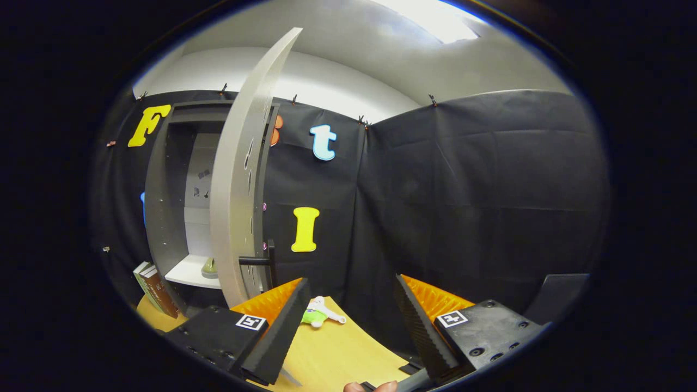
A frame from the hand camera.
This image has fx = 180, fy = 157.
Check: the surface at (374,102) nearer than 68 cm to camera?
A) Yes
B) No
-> B
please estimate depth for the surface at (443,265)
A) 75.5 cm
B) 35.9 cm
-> A
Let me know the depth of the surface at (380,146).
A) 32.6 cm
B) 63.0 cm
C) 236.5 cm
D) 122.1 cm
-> D
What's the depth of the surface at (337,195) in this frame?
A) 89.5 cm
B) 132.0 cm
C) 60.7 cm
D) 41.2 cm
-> B
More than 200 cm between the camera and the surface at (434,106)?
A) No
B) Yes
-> A
